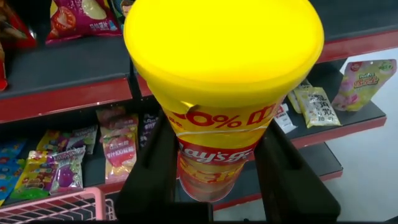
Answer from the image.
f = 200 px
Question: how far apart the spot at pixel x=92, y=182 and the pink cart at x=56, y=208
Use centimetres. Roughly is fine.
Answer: It comes to 21 centimetres.

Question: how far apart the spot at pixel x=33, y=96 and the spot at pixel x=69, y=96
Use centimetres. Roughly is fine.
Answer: It comes to 6 centimetres.

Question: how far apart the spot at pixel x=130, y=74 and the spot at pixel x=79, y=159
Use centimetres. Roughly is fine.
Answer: It comes to 48 centimetres.

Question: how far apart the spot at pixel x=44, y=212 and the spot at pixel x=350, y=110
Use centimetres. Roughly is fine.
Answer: It comes to 105 centimetres.

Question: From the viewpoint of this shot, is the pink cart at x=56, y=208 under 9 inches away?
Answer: no

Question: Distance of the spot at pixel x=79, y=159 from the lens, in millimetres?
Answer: Its depth is about 683 millimetres.

